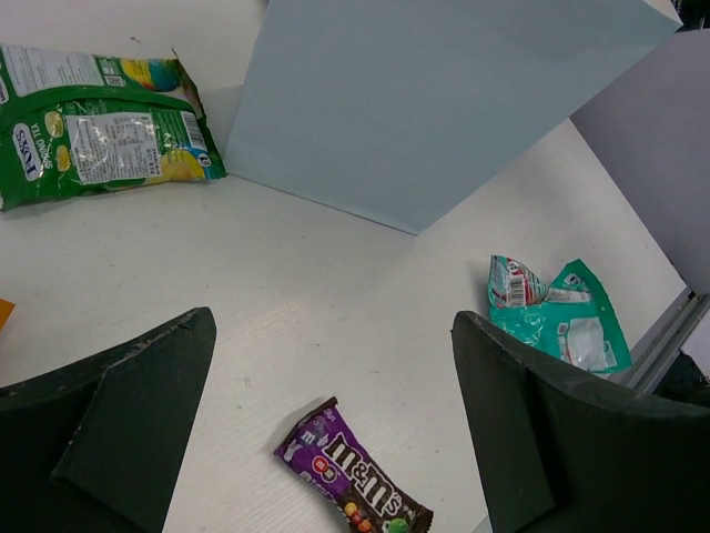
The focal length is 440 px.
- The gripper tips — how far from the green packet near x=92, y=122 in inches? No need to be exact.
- 11 inches
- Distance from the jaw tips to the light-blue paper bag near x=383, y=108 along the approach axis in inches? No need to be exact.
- 8 inches
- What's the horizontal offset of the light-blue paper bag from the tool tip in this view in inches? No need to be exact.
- right by 1 inch
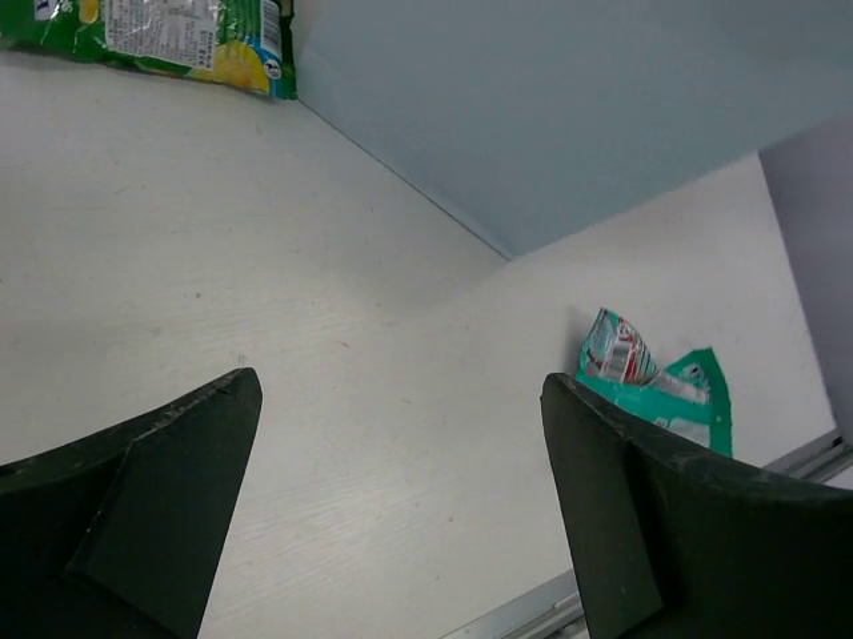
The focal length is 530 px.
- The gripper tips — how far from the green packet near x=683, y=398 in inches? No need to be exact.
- 14 inches
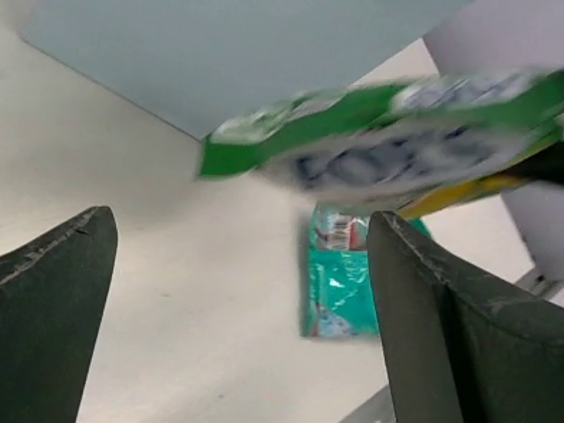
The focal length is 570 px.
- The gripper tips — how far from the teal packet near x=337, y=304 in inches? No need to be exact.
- 15 inches
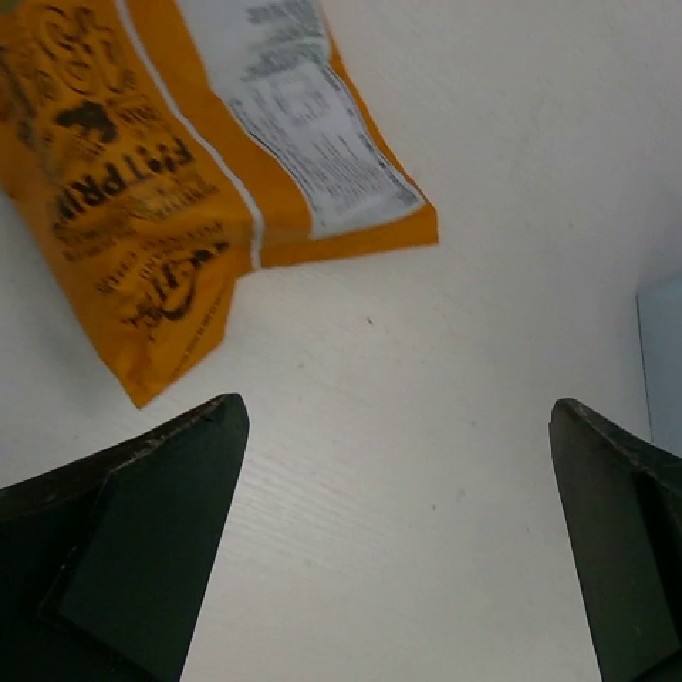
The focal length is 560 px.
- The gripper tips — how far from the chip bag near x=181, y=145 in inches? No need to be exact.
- 5 inches
